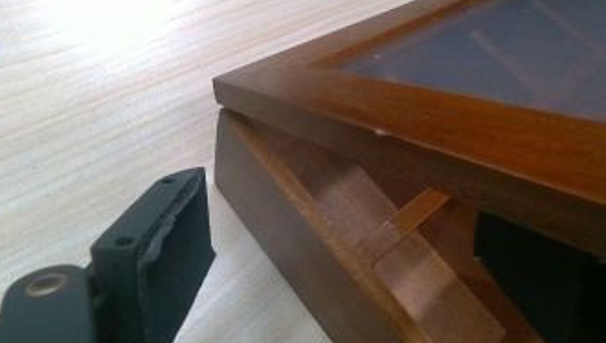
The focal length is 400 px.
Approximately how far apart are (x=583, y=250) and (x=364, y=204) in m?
0.12

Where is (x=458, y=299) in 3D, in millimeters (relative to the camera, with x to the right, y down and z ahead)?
(66, 54, 169)

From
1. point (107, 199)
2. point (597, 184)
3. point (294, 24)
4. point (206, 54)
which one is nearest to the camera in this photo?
point (597, 184)

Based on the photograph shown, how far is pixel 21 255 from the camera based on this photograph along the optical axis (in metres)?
0.15

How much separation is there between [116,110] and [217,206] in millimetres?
68

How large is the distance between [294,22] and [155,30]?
0.08 m

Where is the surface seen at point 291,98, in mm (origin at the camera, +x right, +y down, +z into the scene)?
(-3, -19, 104)

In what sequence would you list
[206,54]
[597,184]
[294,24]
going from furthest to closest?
[294,24]
[206,54]
[597,184]

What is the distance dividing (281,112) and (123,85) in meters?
0.12

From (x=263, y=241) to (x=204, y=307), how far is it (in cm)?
3.3

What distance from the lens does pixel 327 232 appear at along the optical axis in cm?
11.4

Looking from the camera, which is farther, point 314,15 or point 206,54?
point 314,15

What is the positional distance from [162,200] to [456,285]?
0.14 m

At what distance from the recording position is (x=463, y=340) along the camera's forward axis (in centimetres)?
16.0

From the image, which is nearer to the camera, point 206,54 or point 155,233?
point 155,233

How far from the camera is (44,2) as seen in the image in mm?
210

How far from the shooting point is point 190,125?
7.52 inches

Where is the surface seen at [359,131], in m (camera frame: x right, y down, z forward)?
(0.012, -0.008, 0.084)

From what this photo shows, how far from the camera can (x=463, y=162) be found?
0.07 meters

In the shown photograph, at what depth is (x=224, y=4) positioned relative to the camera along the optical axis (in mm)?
240

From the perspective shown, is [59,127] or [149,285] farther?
[59,127]

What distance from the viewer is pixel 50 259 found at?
148 mm

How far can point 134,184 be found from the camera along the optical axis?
170 millimetres
